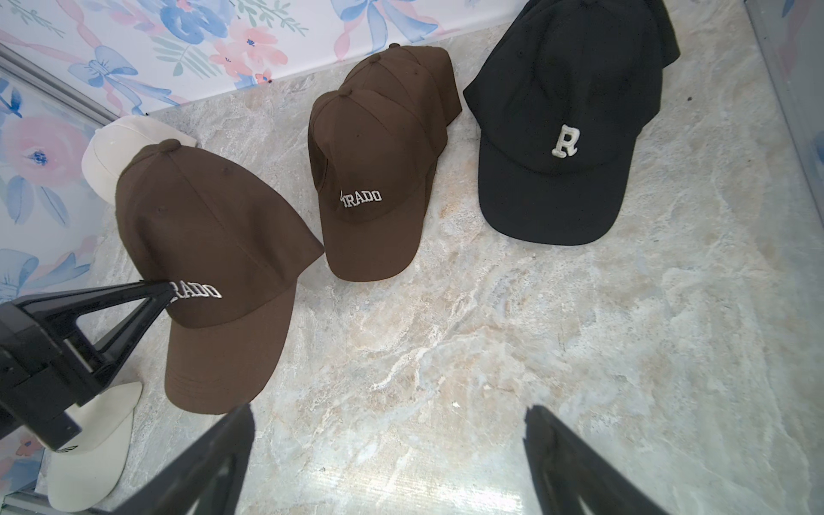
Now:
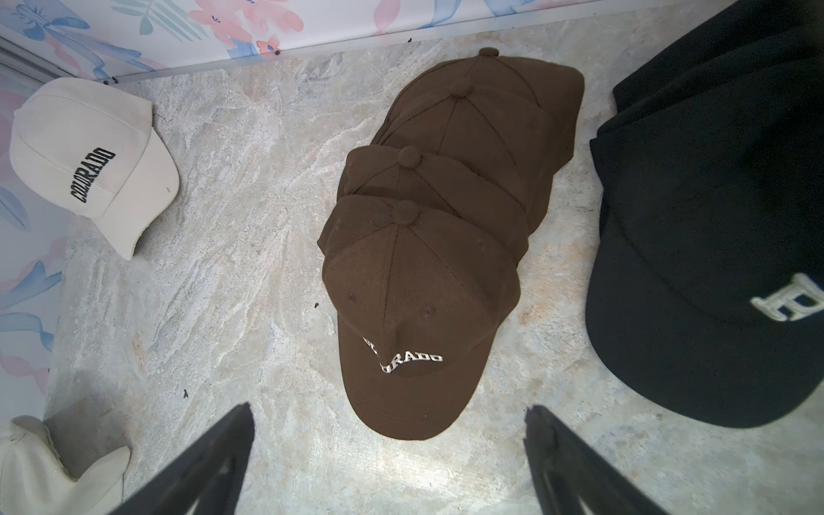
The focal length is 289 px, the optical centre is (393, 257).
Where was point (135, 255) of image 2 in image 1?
hidden
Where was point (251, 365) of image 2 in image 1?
hidden
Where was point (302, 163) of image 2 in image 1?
[287, 144]
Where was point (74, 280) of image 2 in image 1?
[103, 259]
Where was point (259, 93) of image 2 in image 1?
[257, 105]
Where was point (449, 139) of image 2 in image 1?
[367, 81]
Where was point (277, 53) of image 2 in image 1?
[269, 81]
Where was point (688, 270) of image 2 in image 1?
[522, 147]
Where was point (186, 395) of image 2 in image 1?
hidden
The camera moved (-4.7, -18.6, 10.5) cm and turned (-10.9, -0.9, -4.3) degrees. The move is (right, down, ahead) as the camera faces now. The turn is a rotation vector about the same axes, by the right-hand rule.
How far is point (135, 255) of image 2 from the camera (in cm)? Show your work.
Match in image 1: hidden, so can't triangulate
Depth ≈ 44.1 cm
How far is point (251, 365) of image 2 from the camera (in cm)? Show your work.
Match in image 1: hidden, so can't triangulate
Depth ≈ 37.0 cm
